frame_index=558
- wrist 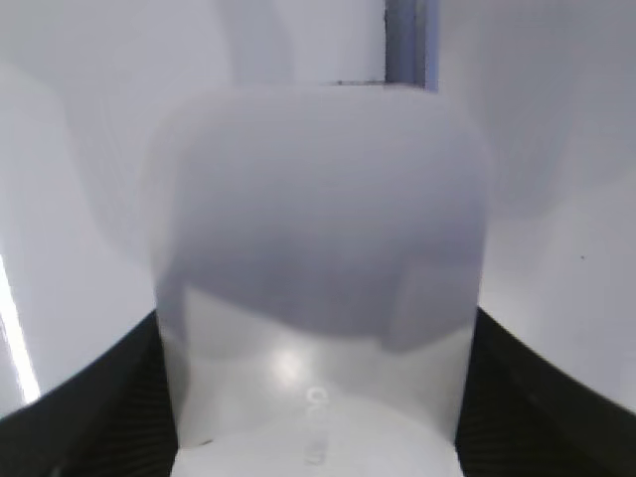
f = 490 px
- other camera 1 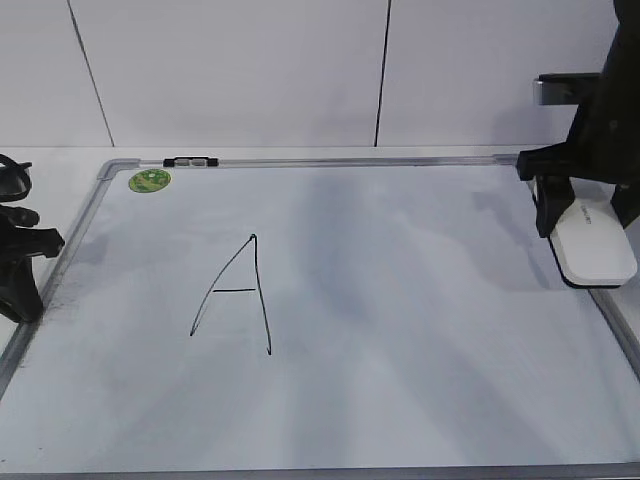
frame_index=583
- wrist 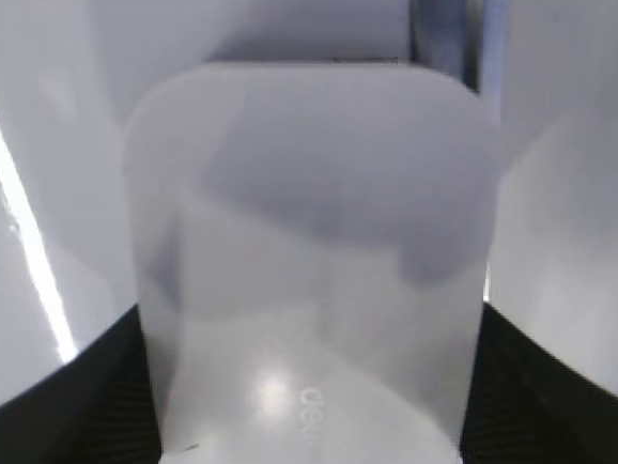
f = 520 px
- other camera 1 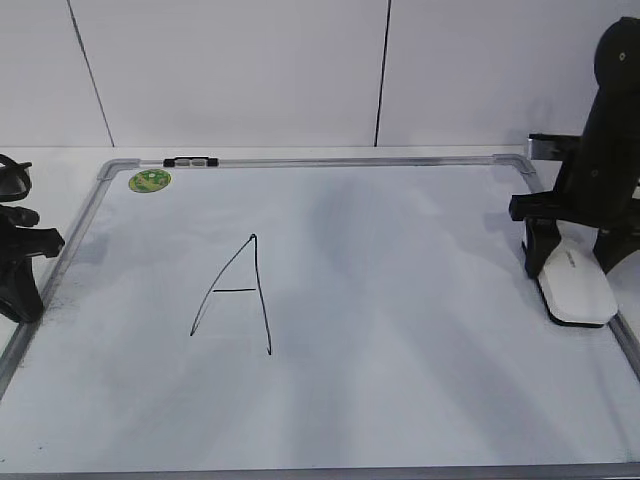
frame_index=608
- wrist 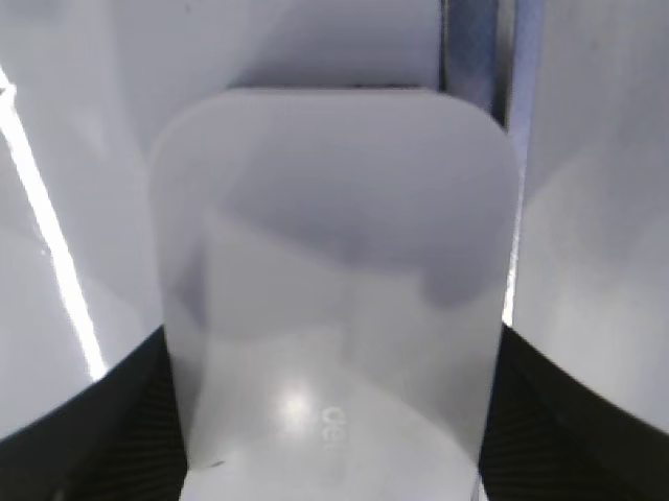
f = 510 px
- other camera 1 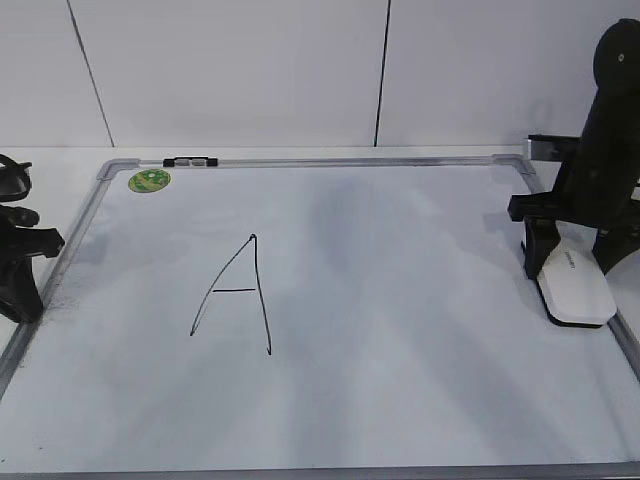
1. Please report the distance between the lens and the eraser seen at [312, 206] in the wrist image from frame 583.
0.090 m.
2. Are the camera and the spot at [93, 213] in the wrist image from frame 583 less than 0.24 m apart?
Yes.
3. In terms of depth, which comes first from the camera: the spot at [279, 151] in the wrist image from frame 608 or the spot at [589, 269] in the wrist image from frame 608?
The spot at [279, 151] in the wrist image from frame 608.
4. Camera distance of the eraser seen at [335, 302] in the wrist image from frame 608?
0.095 m.
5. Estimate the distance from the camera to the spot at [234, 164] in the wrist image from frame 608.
0.086 m.
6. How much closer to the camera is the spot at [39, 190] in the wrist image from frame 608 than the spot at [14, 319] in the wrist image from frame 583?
0.023 m.
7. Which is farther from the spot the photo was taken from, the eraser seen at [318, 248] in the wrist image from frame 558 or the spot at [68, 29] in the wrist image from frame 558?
The spot at [68, 29] in the wrist image from frame 558.
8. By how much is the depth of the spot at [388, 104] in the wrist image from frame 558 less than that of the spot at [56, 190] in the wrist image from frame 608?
0.035 m.
